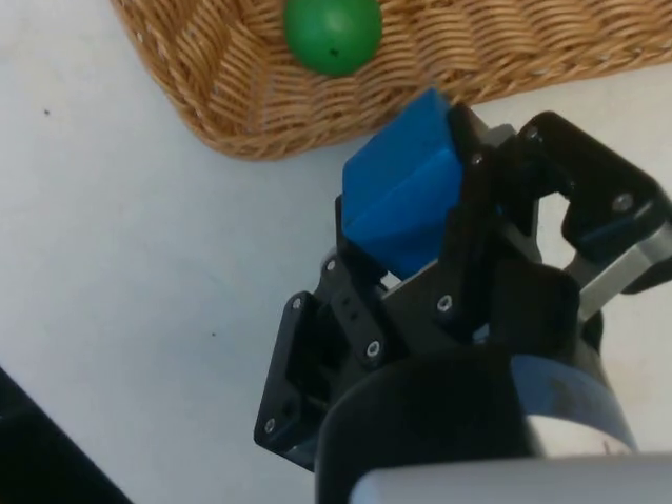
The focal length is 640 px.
[request] From the camera, how far is the green ball at (334,32)?
[reply] Approximately 10.7in.
[request] From the camera, how far is the point at (281,152)?
[reply] Approximately 12.0in.
[request] From the camera, how far is the point at (342,27)?
[reply] Approximately 10.7in.
[request] From the camera, how far is the point at (229,408)?
[reply] Approximately 20.3in.
[request] From the camera, how far is the point at (471,54)?
[reply] Approximately 11.3in.
